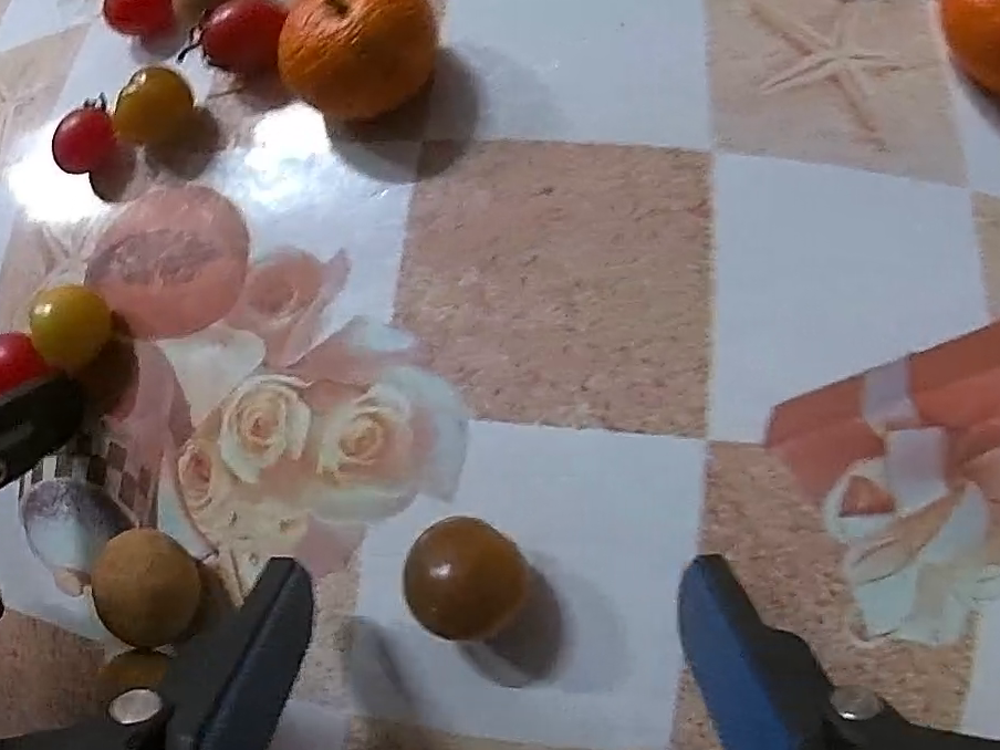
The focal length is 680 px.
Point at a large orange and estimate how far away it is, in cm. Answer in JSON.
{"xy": [358, 38], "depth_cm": 12.5}
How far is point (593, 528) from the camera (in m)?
0.127
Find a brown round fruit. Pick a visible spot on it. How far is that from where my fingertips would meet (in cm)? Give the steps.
Where the fingertips would meet: pixel (499, 584), depth: about 12.9 cm
Brown round fruit: pixel (464, 577), depth: about 11.1 cm
Forward = object depth - fingertip depth = 11.1 - 12.9 = -1.8 cm
Right of the fingertips: about -0.6 cm
Down from the fingertips: about -0.6 cm
Total distance = sqrt(forward^2 + right^2 + down^2) = sqrt((-1.8)^2 + (-0.6)^2 + (-0.6)^2) = 2.0 cm
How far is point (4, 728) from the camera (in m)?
0.139
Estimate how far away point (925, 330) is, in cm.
12.3
